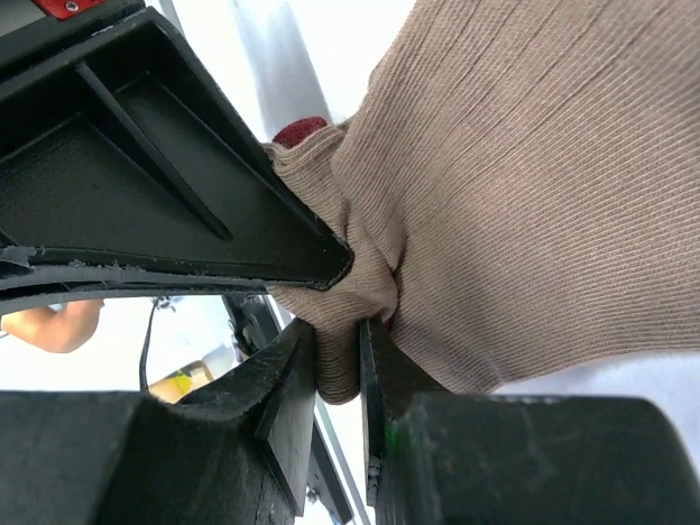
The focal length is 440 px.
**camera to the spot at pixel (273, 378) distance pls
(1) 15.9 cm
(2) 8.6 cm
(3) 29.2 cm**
2

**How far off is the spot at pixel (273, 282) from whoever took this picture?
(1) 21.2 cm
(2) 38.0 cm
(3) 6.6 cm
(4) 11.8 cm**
4

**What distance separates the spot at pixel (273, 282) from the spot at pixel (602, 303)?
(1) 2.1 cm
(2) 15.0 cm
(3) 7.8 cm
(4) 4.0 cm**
3

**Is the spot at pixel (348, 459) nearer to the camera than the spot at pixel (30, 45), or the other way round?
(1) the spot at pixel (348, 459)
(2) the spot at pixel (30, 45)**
2

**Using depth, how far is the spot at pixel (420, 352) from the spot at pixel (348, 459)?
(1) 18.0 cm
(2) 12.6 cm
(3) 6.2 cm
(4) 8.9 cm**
1

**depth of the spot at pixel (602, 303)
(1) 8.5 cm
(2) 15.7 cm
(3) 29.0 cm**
1

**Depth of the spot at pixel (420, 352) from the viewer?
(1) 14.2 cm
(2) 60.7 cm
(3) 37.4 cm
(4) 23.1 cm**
1

